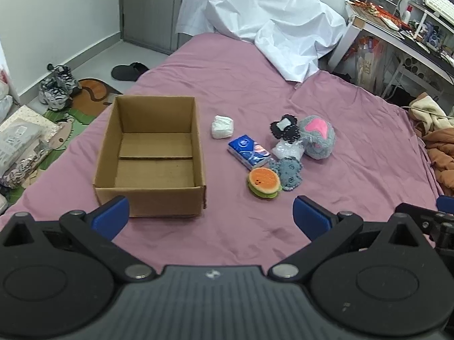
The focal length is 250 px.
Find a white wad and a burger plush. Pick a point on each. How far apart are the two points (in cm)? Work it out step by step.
White wad: at (222, 127), depth ≈ 50.7 cm
Burger plush: at (264, 182), depth ≈ 41.8 cm
Offset in the image plane ≈ 12.0 cm
Depth offset = 50.7 - 41.8 = 8.9 cm
Distance = √(offset in the image plane² + depth offset²) = √(12.0² + 8.9²) = 14.9 cm
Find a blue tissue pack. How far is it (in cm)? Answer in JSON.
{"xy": [248, 151], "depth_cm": 46.9}
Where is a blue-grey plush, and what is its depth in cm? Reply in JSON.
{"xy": [289, 172], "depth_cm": 44.2}
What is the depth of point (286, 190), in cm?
43.8
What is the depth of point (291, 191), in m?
0.437
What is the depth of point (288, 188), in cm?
43.6
